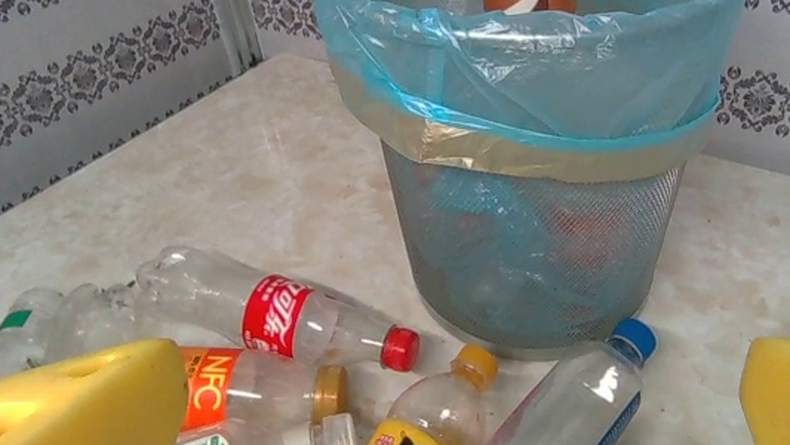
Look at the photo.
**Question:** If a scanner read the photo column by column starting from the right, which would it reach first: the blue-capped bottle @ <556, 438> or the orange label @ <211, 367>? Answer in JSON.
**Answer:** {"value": "the blue-capped bottle"}

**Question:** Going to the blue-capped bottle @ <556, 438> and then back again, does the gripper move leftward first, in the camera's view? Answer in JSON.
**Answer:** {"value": "no"}

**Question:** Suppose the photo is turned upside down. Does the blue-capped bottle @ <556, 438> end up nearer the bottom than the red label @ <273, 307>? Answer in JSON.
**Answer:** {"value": "no"}

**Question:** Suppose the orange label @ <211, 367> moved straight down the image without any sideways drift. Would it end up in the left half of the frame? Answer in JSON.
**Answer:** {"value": "yes"}

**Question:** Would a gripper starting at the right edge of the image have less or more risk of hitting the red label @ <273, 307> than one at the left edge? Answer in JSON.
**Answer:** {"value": "less"}

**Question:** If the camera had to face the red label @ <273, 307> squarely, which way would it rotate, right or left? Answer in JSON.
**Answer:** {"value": "left"}

